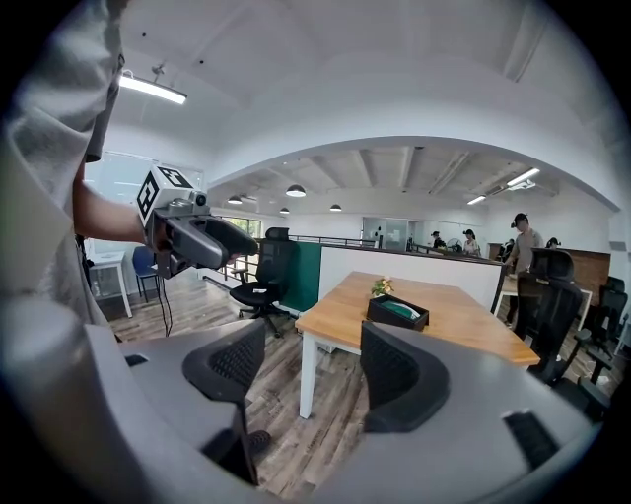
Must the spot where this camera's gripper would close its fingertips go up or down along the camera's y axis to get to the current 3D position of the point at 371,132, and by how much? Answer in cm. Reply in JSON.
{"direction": "up", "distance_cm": 133.7}

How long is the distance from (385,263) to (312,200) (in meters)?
6.835

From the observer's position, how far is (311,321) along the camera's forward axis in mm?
568

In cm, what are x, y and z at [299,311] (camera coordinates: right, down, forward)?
(-23.2, 82.6, 185.8)

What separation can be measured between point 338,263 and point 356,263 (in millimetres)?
190

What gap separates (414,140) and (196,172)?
3.971 meters

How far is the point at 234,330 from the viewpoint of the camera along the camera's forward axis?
0.211ft

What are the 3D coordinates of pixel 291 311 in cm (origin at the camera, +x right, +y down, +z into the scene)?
(-34.6, 85.1, 190.6)

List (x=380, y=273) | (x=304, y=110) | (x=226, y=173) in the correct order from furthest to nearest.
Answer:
(x=226, y=173) > (x=304, y=110) > (x=380, y=273)

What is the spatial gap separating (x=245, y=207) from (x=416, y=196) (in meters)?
7.581

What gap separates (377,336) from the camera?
0.236ft

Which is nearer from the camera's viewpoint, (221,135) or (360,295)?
(360,295)

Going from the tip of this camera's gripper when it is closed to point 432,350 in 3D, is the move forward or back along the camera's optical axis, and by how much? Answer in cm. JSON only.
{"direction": "back", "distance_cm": 6.1}

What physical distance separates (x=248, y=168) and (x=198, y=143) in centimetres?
173.8

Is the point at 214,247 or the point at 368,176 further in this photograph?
the point at 368,176

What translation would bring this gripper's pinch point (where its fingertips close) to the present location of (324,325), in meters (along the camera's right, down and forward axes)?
(0.038, 0.250, 0.442)

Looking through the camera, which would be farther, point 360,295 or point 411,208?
point 411,208

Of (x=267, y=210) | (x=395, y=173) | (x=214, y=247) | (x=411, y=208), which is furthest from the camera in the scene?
(x=267, y=210)

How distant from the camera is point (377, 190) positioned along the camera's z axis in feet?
20.670

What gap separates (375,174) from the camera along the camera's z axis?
5.383 metres

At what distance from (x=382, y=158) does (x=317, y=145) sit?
12.359ft

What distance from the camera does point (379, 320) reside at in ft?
1.778

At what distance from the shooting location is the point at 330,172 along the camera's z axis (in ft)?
17.592

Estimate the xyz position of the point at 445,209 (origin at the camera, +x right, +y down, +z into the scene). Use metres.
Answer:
(5.563, -1.716, 5.190)

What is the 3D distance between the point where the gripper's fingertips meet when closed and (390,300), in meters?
0.628

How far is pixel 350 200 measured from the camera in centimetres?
682.5

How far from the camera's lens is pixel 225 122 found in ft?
8.108
